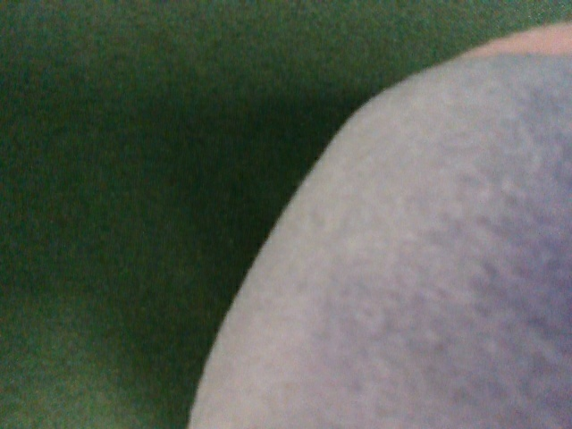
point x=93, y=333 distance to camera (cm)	12.8
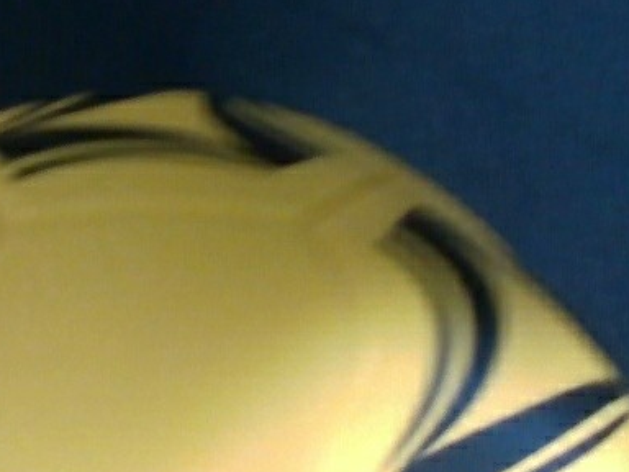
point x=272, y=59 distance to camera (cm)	23.4
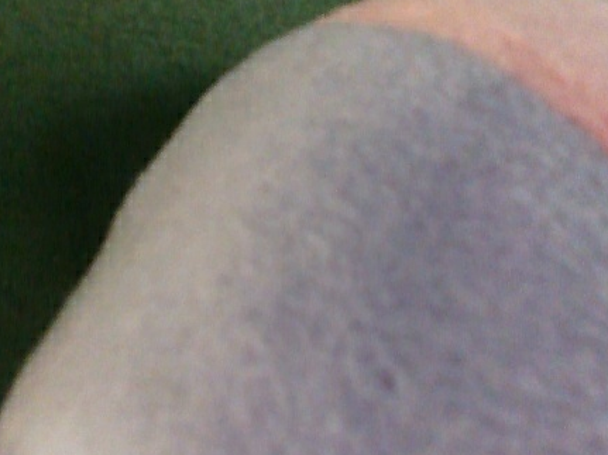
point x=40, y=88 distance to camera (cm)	15.1
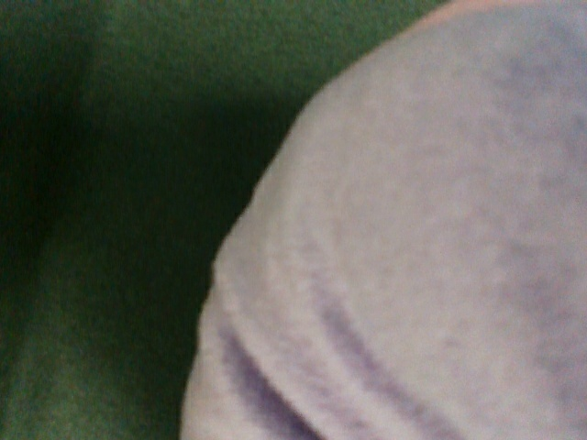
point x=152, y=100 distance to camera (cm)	14.6
